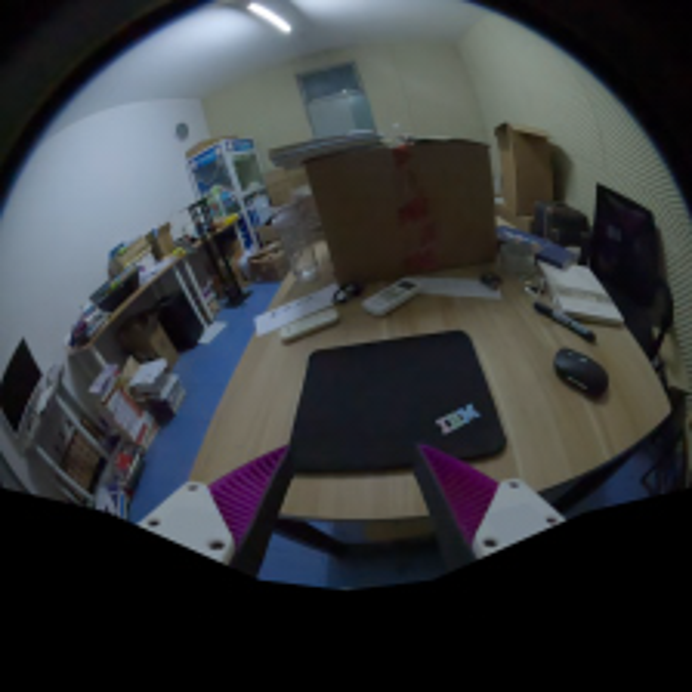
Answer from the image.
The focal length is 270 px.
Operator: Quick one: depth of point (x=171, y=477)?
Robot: 1039 millimeters
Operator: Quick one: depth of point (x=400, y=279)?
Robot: 605 millimeters
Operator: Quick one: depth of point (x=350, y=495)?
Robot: 255 millimeters
